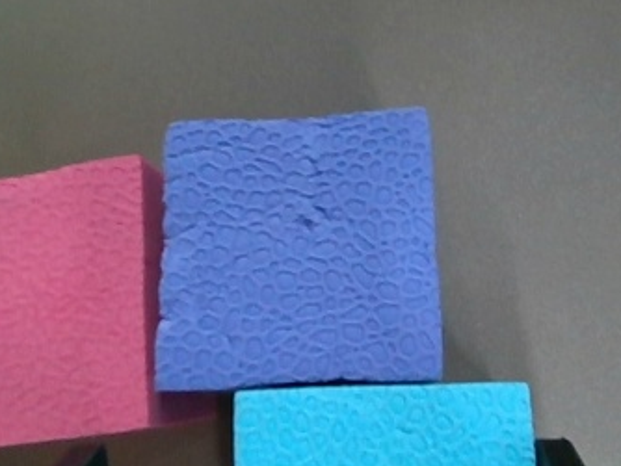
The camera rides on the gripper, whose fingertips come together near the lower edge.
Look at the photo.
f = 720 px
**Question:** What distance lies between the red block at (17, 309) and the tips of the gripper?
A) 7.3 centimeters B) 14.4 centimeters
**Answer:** A) 7.3 centimeters

